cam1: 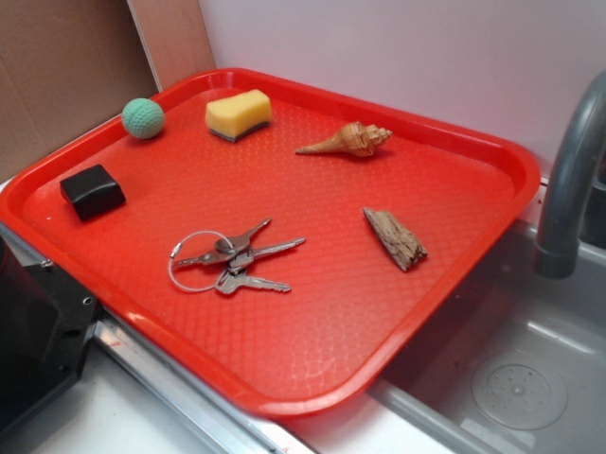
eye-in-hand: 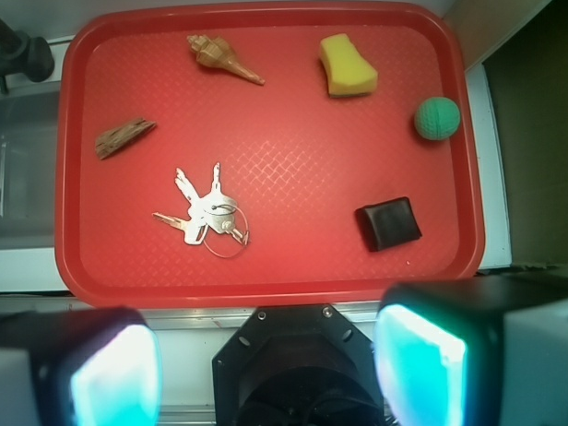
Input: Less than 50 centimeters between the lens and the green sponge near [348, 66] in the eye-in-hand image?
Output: Yes
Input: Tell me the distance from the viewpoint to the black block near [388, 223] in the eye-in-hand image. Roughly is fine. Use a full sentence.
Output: Along the camera's viewing axis, the black block near [388, 223] in the eye-in-hand image is 28 centimeters out.
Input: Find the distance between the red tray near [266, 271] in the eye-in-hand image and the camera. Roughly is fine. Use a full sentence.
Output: Along the camera's viewing axis, the red tray near [266, 271] in the eye-in-hand image is 29 centimeters out.
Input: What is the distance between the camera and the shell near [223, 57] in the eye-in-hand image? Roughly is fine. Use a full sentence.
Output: The shell near [223, 57] in the eye-in-hand image appears at a camera distance of 29 centimeters.
